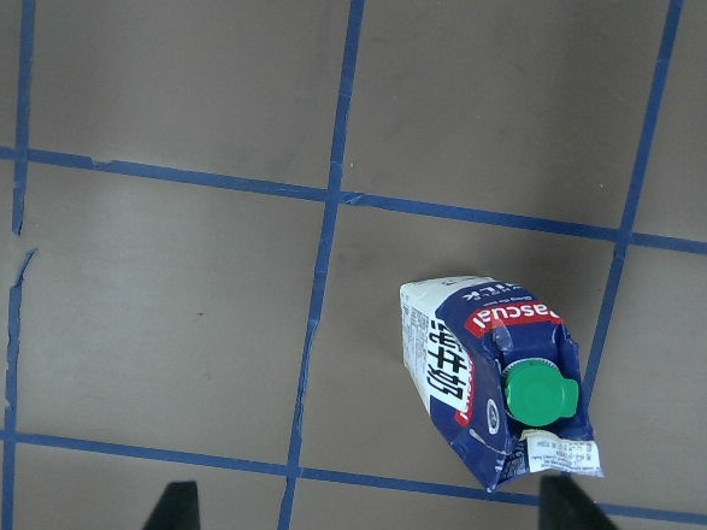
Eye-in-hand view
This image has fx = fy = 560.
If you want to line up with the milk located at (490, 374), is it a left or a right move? right
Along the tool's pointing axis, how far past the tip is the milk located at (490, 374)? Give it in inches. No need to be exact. 5
